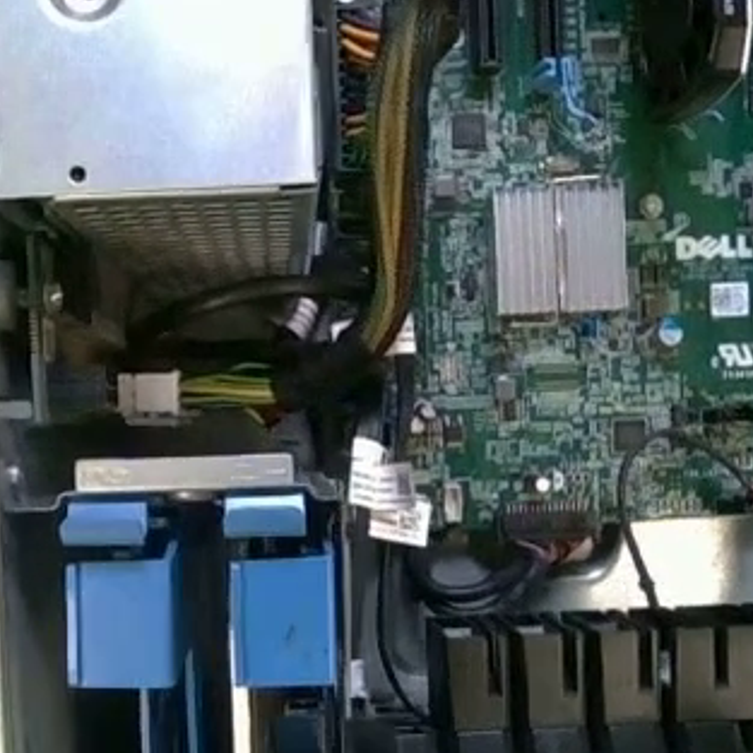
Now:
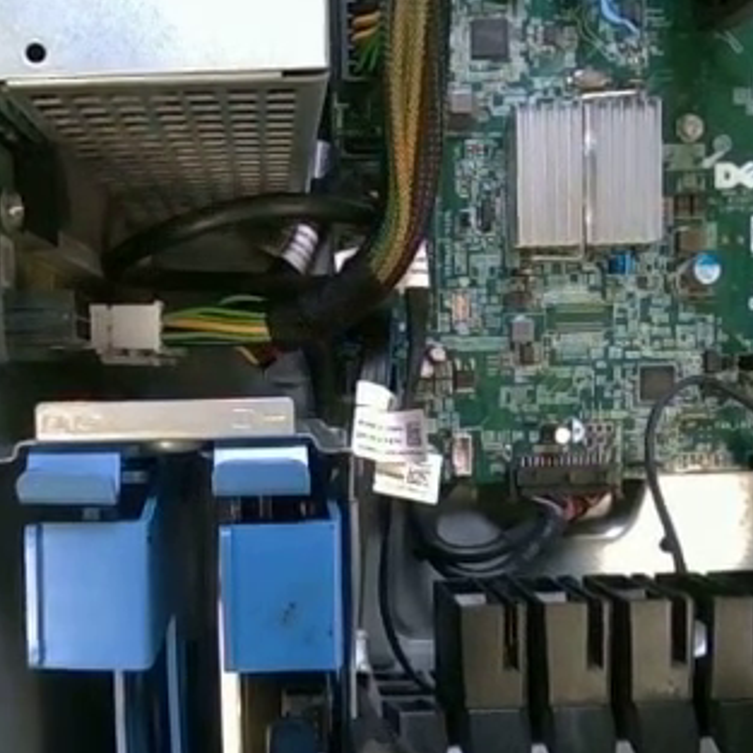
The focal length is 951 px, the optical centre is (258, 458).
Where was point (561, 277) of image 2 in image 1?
[539, 341]
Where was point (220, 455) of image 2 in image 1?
[230, 503]
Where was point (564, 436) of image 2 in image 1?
[545, 485]
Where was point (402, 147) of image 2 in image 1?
[388, 235]
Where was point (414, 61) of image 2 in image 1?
[397, 160]
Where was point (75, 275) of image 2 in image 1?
[104, 348]
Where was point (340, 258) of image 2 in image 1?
[336, 329]
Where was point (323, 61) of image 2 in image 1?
[313, 174]
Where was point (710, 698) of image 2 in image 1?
[677, 720]
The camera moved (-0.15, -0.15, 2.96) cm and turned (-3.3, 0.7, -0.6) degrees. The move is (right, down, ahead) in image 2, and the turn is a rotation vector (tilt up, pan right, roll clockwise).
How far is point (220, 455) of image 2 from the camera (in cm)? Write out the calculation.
Match in image 1: (230, 503)
Lens distortion: small
Corrected for the turn = (230, 503) rotated by (3.3, -0.7, 0.6) degrees = (218, 448)
Shift in y = 448 − 455 = -7 px, too small to triangulate
Estimated depth ≈ 16.2 cm
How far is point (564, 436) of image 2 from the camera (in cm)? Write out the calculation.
Match in image 1: (545, 485)
Lens distortion: small
Corrected for the turn = (545, 485) rotated by (3.3, -0.7, 0.6) degrees = (532, 433)
Shift in x = 532 − 564 = -32 px
Pixels from centre = 532 − 258 = 274 px
Depth = (focal length × move right − pixels from centre × move ahead) ÷ shift = (951 × (-0.15) − 274 × 2.96) ÷ (-32) = (-142.65 − 811.04) ÷ (-32) = -953.69 ÷ (-32) = 29.8 cm
